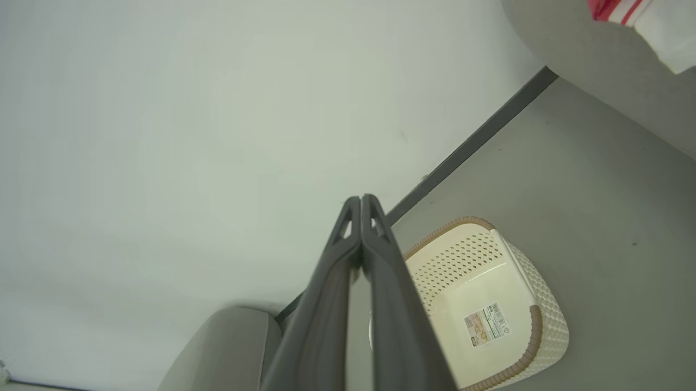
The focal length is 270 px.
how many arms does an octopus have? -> An octopus has eight arms.
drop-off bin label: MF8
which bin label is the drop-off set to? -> The drop-off bin label is MF8.
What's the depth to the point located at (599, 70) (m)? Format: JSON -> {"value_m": 0.281}
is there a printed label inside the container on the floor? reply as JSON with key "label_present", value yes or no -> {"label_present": "yes"}
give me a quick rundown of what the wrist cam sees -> The view is tilted, with a plain white wall on the left and a grey floor on the right. A cream basket with brown handles sits on the floor near the gripper fingers. Part of a grey rounded surface with red and white cloth on it shows at the top right, and another grey rounded object is at the bottom left.
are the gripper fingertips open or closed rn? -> The fingertips look closed, or very nearly so.
